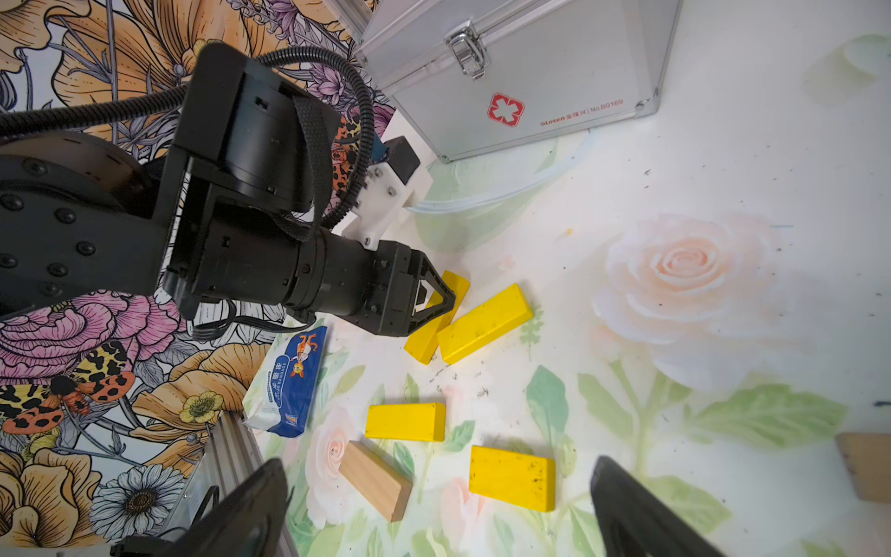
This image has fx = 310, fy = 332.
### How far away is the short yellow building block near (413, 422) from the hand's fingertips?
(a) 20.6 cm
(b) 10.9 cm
a

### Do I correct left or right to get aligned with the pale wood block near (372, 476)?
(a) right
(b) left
b

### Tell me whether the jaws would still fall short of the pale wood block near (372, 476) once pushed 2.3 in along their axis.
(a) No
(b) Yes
b

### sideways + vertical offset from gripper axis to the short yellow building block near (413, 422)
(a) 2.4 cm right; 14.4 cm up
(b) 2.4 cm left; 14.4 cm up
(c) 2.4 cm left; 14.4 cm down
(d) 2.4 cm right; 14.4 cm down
c

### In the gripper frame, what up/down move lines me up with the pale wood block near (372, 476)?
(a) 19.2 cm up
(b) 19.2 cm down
b

